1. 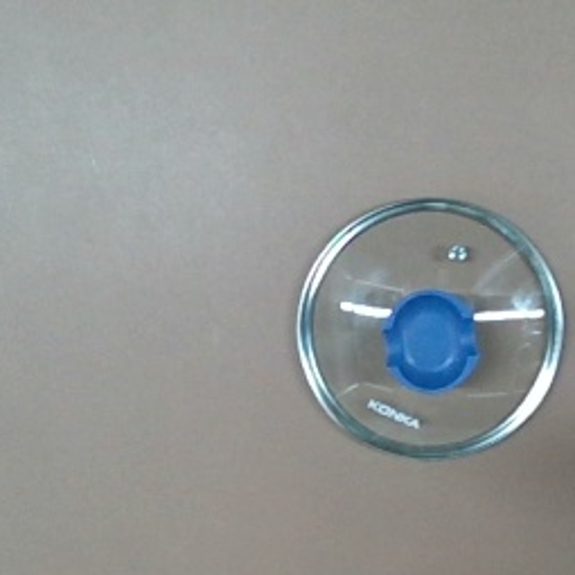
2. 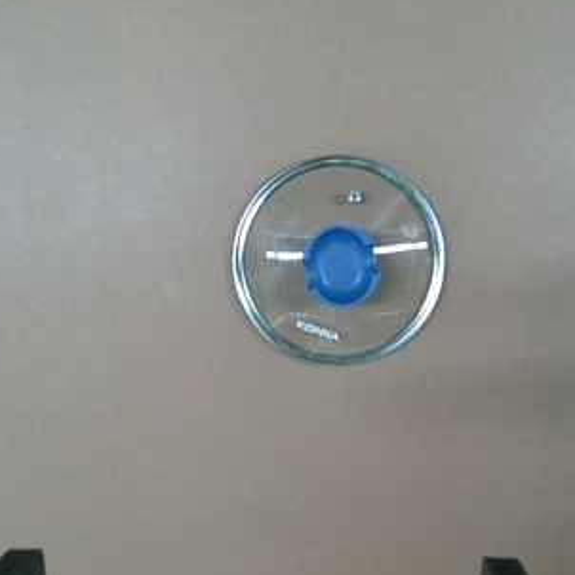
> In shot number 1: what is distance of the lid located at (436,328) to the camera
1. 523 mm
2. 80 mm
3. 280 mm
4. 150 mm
1
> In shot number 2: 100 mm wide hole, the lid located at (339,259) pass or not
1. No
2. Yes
1
